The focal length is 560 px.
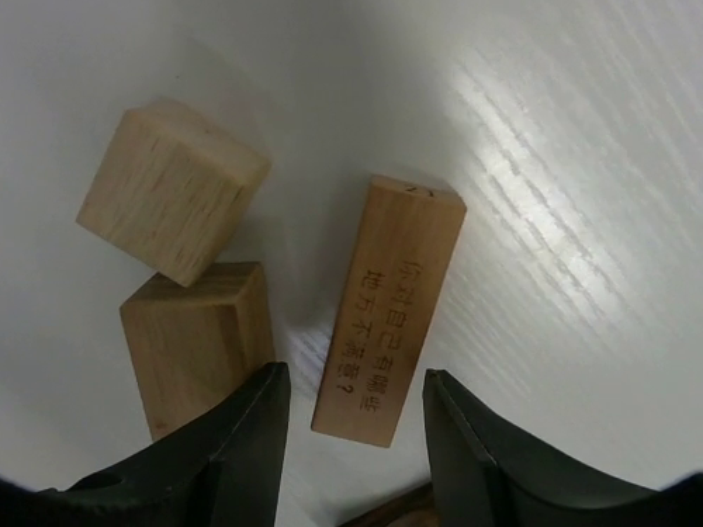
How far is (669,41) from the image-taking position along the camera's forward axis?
0.133 meters

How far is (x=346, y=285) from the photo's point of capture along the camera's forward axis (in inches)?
5.65

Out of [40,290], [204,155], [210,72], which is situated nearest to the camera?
[204,155]

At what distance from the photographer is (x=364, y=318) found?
14.5 cm

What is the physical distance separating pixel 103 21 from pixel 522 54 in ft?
0.336

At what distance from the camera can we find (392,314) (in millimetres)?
144

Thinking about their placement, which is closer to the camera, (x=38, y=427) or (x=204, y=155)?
(x=204, y=155)

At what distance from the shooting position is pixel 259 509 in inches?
4.02

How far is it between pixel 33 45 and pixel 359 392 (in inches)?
4.83

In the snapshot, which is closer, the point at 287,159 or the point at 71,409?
the point at 287,159

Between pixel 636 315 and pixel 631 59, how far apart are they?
6.9 cm

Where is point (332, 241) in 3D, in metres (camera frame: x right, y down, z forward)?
(-0.005, -0.006, 0.154)

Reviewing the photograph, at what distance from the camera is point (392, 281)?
0.465 feet

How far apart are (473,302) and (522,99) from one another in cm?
5.6

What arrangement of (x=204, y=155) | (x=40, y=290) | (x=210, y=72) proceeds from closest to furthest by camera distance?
(x=204, y=155)
(x=210, y=72)
(x=40, y=290)

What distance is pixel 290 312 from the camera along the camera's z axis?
162 millimetres

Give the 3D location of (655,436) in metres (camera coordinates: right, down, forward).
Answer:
(0.096, 0.055, 0.168)

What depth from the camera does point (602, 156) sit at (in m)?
0.142

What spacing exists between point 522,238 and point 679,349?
0.060 meters

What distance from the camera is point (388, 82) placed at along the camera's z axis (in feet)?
0.459

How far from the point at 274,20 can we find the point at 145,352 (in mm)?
86

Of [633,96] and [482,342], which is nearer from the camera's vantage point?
[633,96]

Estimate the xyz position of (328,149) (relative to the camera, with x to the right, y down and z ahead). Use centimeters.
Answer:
(-0.6, -2.9, 14.6)
